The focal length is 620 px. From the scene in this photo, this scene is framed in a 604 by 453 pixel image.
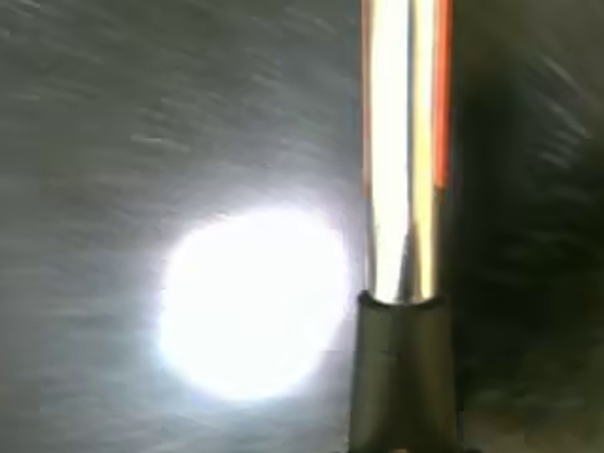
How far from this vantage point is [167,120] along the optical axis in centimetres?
11.4

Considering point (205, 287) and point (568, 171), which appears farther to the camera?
point (205, 287)

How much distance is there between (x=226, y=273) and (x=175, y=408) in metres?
0.03

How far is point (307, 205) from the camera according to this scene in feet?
0.36

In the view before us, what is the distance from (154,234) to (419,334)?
0.179 ft

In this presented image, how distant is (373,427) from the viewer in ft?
0.29

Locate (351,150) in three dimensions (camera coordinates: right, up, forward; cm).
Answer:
(0.9, 1.3, 10.5)

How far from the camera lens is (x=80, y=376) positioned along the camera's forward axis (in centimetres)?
12.7

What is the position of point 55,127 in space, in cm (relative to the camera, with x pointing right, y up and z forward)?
(-4.3, 1.7, 12.0)

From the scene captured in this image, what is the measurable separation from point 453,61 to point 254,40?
0.03 meters

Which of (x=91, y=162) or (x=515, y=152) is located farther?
(x=91, y=162)

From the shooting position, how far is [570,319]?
0.327ft

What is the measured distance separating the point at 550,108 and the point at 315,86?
0.126ft

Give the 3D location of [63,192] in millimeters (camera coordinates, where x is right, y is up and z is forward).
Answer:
(-43, 6, 121)

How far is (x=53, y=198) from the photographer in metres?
0.12

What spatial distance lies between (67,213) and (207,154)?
0.097ft

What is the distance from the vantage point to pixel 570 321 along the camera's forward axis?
10.0 cm

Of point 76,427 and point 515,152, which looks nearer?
point 515,152

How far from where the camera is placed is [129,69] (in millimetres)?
114

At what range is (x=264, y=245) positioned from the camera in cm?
11.3
